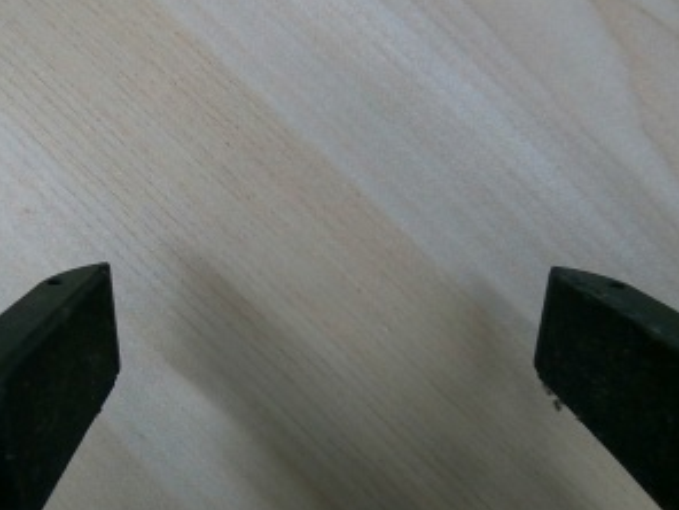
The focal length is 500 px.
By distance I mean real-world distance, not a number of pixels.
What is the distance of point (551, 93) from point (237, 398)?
0.327 feet

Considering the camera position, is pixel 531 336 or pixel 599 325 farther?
pixel 531 336

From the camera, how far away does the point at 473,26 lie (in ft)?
0.39

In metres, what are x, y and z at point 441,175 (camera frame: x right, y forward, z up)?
(0.023, 0.117, 0.018)

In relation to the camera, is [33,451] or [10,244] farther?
[10,244]

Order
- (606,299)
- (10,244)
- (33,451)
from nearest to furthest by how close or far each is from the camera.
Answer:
1. (33,451)
2. (606,299)
3. (10,244)

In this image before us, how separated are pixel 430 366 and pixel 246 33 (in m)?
0.09

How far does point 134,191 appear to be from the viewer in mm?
114

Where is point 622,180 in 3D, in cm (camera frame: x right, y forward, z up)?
(6.2, 11.8, 1.7)

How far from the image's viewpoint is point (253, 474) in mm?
114

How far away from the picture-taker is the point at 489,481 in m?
0.12

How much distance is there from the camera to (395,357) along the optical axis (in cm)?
11.6

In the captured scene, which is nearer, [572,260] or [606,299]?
[606,299]

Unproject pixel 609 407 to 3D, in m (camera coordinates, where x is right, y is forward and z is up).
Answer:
(0.041, 0.081, -0.023)

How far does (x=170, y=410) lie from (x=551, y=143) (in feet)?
0.35

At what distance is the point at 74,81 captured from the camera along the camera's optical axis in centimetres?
11.4

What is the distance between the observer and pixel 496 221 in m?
0.12

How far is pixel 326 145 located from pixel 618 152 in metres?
0.07

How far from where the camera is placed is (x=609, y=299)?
3.17 inches

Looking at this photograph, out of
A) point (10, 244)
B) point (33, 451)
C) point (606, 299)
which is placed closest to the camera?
point (33, 451)

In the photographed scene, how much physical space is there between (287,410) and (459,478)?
42mm

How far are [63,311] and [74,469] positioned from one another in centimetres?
6.7

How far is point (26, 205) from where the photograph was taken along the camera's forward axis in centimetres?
11.3
